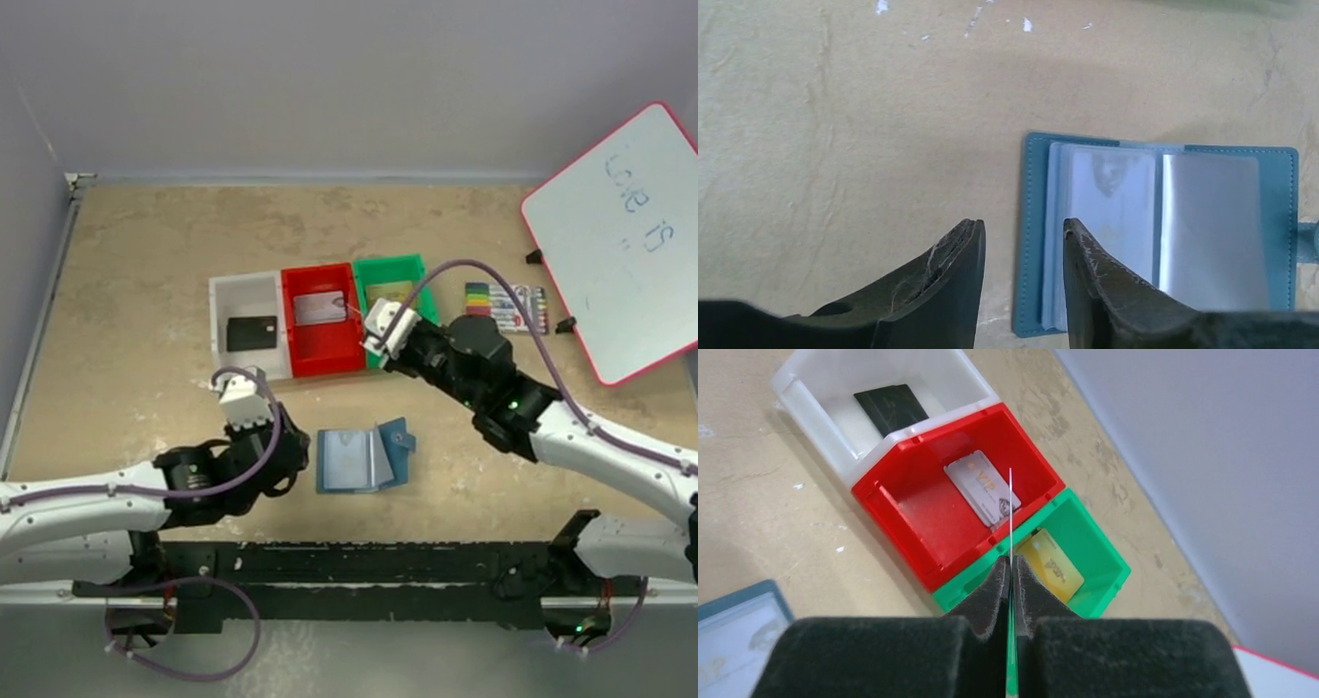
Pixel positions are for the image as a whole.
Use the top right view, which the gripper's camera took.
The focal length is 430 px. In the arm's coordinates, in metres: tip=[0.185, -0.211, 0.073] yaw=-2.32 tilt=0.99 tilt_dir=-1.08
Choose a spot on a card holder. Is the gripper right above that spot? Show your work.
Card holder: at (1158, 227)
Going straight down, the gripper lands at: (970, 218)
Error right in the picture ≈ 0.107 m
Error up in the picture ≈ -0.007 m
Picture right, in the arm's axes = (cos(yaw), sin(yaw)) = (cos(-2.32), sin(-2.32)) = (-0.681, -0.732)
Picture up, in the arm's axes = (-sin(yaw), cos(yaw)) = (0.732, -0.681)
Move = error right × picture right + error up × picture up = 0.107 × (-0.681, -0.732) + (-0.007) × (0.732, -0.681) = (-0.078, -0.074) m
New position = tip + move = (0.185, -0.211) + (-0.078, -0.074) = (0.107, -0.285) m
Distance to move = √((-0.078)² + (-0.074)²) = 0.108 m
Lined up (within 0.02 m)? 0.108 ≥ 0.02, so no
